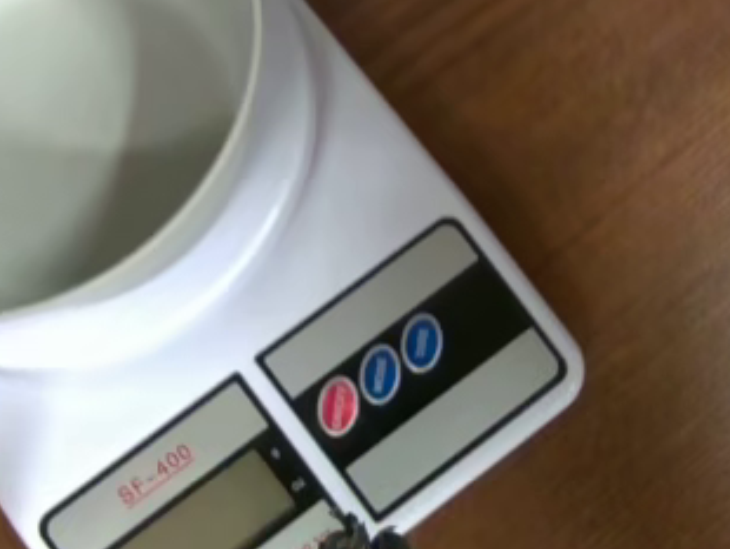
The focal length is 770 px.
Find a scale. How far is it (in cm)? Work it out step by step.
Pixel: (356, 359)
Edge pixels: (3, 508), (435, 165)
Span in pixels = √((435 - 3)² + (508 - 165)²) = 552 px
Actual span ≈ 15.2 cm
Distance = focal length × actual span / span in pixels = 770 × 15.2 / 552 = 21.2 cm
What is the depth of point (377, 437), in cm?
21.0
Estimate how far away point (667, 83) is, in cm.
24.2
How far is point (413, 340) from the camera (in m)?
0.211
